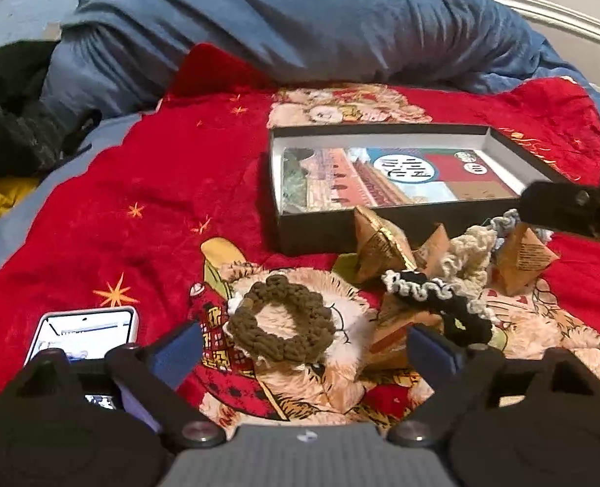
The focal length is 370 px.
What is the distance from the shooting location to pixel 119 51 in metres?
0.57

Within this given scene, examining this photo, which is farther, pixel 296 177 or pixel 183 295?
pixel 296 177

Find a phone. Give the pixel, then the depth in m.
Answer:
(82,332), 0.206 m

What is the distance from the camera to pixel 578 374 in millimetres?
68

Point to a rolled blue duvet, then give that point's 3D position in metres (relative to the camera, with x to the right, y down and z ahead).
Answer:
(288, 24), at (-0.025, -0.437, 0.638)

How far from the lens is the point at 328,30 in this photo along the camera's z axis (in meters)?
0.65

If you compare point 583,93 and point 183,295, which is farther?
point 583,93

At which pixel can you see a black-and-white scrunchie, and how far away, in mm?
(439, 291), 181 mm

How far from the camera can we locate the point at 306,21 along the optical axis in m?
0.63

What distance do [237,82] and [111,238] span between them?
0.51 m

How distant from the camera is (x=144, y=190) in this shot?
36.2 centimetres

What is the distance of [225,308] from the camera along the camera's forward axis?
235mm

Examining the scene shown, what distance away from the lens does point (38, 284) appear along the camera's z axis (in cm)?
23.7

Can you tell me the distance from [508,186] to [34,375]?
1.476 ft

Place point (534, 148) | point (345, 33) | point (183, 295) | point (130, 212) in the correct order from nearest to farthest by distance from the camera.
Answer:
point (183, 295) < point (130, 212) < point (534, 148) < point (345, 33)

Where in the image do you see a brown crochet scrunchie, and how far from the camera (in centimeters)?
[283,320], 22.9 centimeters

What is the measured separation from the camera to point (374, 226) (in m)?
0.25

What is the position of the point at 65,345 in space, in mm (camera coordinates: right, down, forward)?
(-153, 66, 195)

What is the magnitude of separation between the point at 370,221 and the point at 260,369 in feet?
0.41

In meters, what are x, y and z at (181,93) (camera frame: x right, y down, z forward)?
(-0.237, -0.298, 0.658)

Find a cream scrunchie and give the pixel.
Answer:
[471, 249]

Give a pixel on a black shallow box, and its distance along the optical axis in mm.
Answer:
(292, 231), 278 mm

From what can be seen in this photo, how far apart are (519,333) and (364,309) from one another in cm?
11.1
